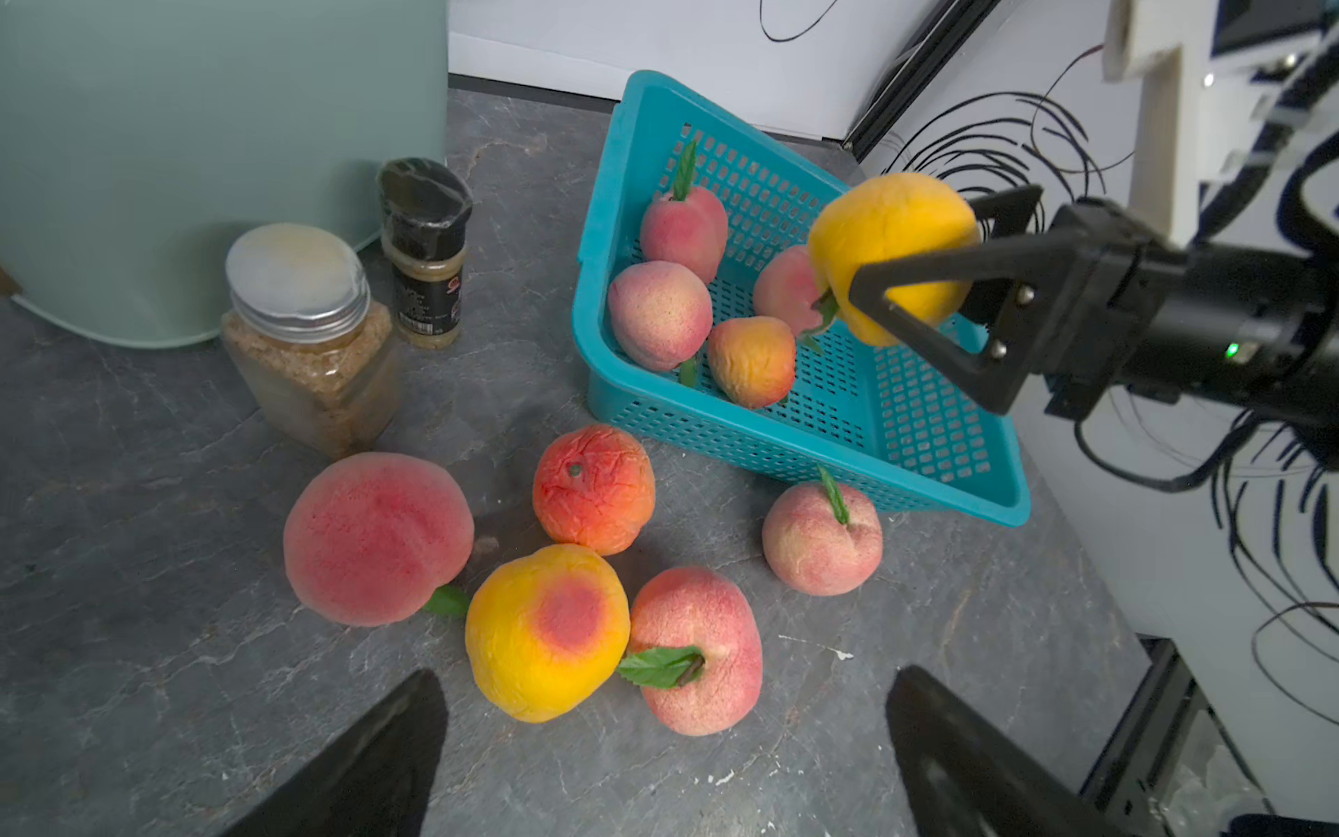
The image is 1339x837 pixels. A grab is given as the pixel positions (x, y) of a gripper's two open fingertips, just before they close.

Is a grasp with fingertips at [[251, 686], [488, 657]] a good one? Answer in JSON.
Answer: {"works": false, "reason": "misses"}

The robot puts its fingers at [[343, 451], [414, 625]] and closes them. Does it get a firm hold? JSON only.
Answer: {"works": true}

